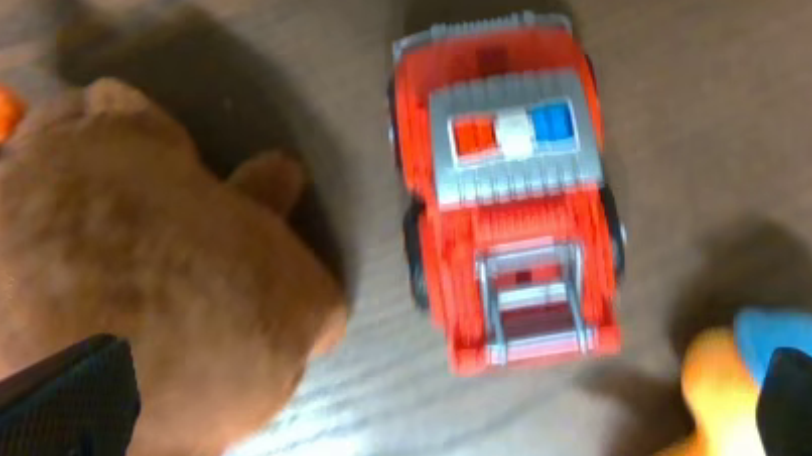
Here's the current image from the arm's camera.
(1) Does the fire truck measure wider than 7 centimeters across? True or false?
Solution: false
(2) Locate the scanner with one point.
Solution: not in this picture
